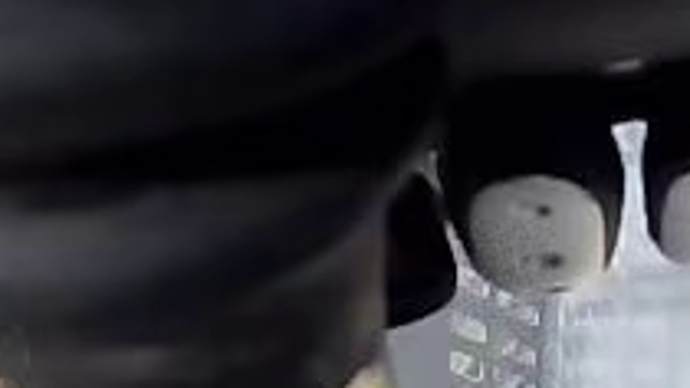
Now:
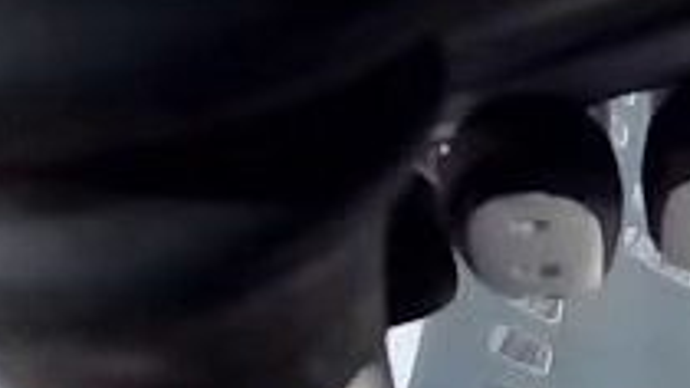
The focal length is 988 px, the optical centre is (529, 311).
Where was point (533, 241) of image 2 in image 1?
on the gripper
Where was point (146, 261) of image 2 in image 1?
on the gripper
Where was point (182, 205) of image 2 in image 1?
on the gripper
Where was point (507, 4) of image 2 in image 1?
on the gripper
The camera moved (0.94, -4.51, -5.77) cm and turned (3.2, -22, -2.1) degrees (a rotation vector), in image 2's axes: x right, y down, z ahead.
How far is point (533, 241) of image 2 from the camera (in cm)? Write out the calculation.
In image 1: it moves with the camera, so can't triangulate
Depth ≈ 9.8 cm
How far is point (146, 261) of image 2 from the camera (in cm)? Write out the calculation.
In image 1: it moves with the camera, so can't triangulate
Depth ≈ 6.1 cm
